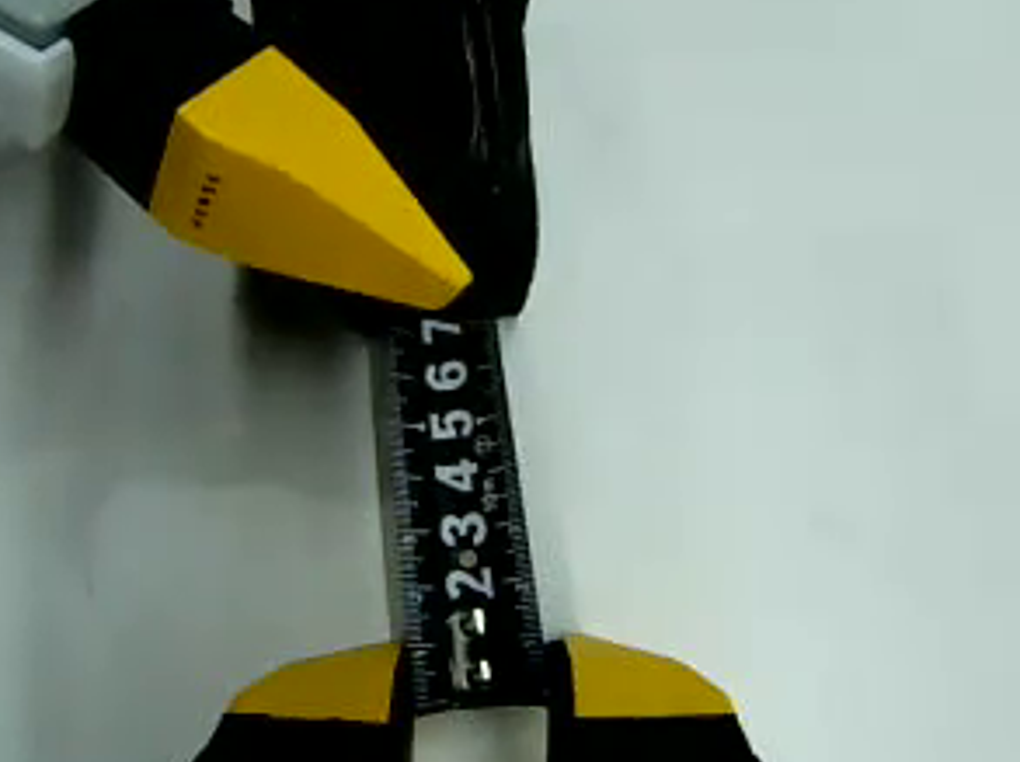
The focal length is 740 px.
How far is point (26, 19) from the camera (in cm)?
8.8
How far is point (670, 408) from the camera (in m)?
0.144
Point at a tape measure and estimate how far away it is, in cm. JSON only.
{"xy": [461, 572], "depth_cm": 10.9}
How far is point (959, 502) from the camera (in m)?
0.125
